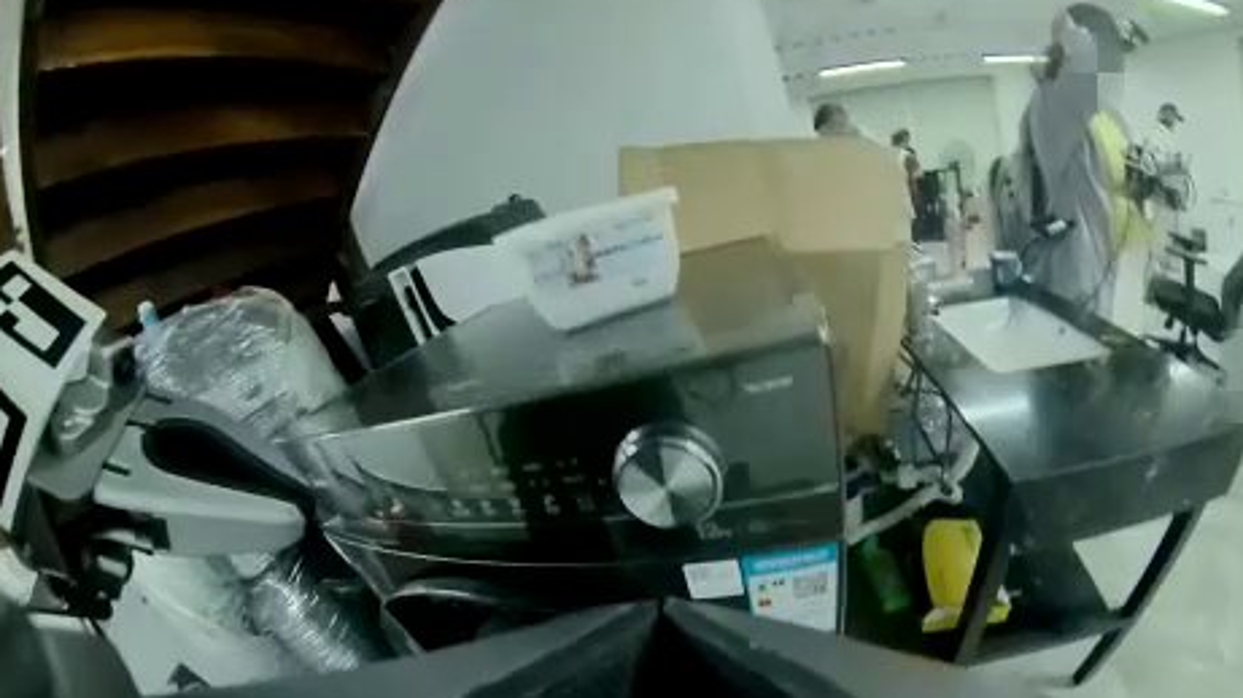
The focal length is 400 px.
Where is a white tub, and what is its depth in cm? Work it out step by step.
Location: (597, 254)
Edge pixels: (525, 285), (674, 238)
Apparent size = √((674 - 525)² + (285 - 238)²) = 156 px
Real size ≈ 13.8 cm
Distance = focal length × real size / apparent size = 400 × 13.8 / 156 = 35.4 cm
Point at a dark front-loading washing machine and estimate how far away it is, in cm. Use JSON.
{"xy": [613, 427], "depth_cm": 23.2}
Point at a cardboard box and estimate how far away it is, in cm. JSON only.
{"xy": [785, 222], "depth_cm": 67.9}
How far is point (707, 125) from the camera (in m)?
1.167
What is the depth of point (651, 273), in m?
0.354
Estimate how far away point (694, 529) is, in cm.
25.5
